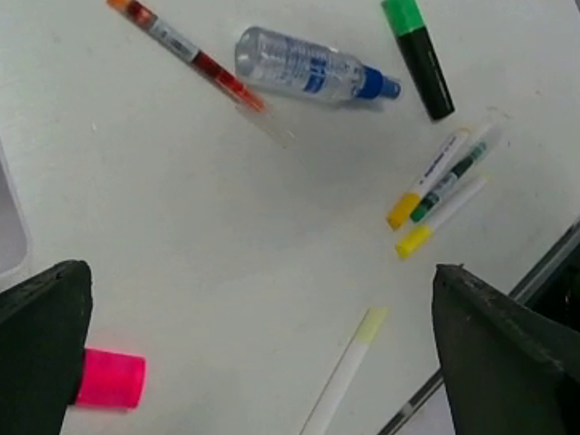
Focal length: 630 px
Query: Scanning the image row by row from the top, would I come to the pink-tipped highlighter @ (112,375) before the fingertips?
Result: No
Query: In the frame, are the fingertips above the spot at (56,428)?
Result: Yes
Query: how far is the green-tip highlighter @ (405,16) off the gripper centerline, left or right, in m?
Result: 0.099 meters to the right
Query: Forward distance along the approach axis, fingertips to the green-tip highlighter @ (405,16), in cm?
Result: 34.0 centimeters
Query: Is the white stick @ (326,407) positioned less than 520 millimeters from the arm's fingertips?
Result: Yes
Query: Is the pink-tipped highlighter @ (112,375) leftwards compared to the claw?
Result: Yes
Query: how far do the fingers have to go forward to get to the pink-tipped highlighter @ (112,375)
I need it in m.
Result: 0.047 meters
